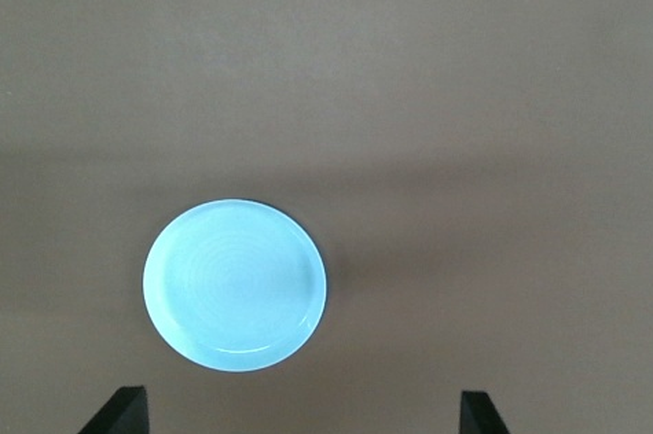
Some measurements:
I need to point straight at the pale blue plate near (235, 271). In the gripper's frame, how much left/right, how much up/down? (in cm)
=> Left by 9.9 cm, down by 4.9 cm
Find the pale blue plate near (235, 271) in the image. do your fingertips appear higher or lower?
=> Lower
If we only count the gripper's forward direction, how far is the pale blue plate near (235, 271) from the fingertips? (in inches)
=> 15.4 in
